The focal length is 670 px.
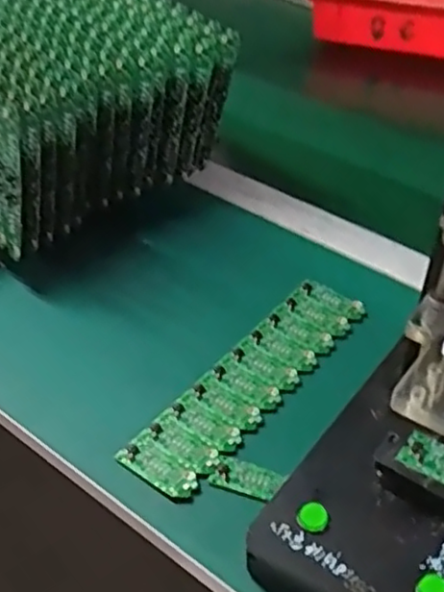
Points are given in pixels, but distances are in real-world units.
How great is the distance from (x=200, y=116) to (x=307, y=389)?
25.9cm

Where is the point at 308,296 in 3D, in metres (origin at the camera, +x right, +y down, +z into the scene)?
(0.070, 0.002, 0.547)

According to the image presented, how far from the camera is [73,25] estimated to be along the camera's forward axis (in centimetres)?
60.3

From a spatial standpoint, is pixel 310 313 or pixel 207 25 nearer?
pixel 310 313

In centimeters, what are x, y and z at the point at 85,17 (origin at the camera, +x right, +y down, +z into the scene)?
(-11.5, -23.2, 61.4)

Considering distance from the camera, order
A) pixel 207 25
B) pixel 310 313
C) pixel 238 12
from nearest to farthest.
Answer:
1. pixel 310 313
2. pixel 207 25
3. pixel 238 12

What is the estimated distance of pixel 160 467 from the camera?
430 millimetres

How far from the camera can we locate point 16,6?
24.80 inches

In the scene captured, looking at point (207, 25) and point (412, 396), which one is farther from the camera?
point (207, 25)

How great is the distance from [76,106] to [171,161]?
0.353 ft

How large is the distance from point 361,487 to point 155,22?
0.445m

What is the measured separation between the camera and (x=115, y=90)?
1.807 ft

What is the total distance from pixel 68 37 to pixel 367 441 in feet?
1.329

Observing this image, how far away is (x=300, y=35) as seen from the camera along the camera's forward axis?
1.136m

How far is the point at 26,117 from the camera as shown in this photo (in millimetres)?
504

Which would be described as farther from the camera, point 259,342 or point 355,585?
point 259,342

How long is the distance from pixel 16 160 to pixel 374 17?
522 mm

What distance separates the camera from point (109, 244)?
1.926 ft

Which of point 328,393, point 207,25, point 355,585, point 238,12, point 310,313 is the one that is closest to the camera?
point 355,585

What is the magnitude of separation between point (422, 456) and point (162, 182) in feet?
1.151

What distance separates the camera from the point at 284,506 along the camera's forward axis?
0.354 m

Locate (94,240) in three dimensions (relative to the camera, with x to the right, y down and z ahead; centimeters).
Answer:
(-10.7, -4.4, 58.2)

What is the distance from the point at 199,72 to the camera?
58.0cm
